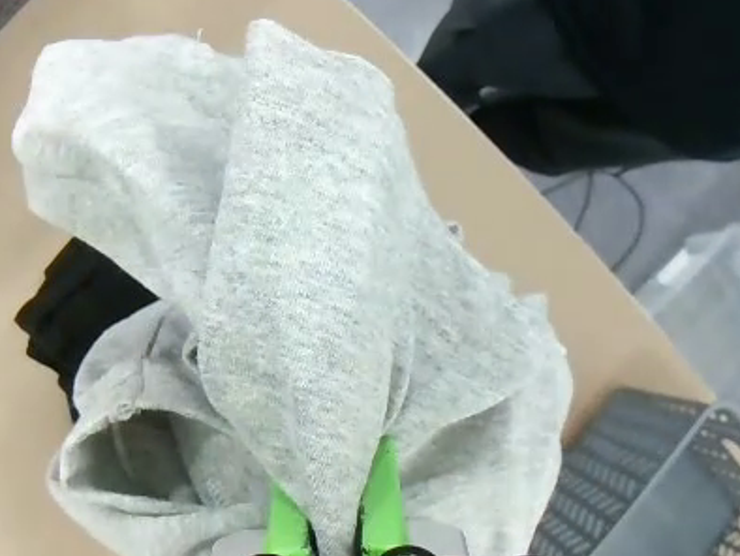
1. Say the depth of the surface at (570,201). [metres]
1.486 meters
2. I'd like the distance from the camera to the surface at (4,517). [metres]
0.445 meters
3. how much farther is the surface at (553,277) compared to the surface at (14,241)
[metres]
0.081 meters
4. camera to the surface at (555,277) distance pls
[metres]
0.524 meters
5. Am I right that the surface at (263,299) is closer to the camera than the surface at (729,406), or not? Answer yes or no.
yes
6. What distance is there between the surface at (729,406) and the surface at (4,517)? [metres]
0.534 meters
